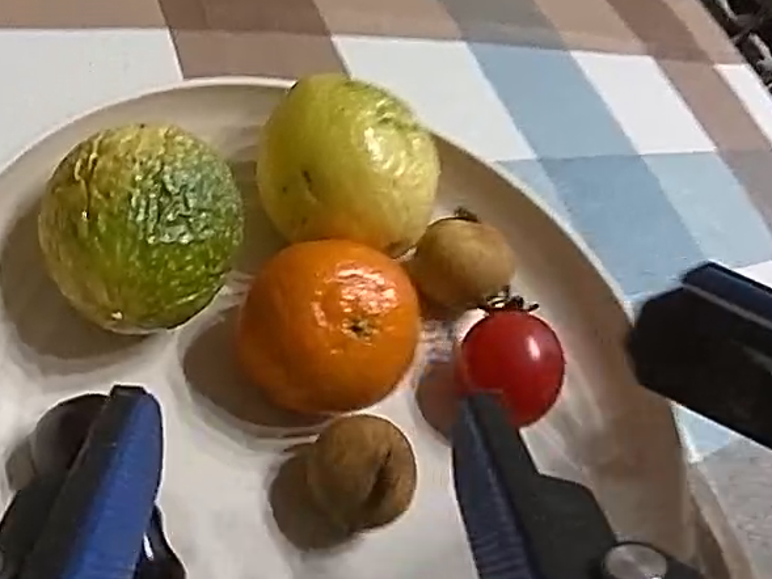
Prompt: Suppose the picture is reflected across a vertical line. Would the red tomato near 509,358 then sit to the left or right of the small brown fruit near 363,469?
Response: Left

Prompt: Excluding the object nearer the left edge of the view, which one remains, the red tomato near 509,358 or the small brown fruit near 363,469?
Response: The red tomato

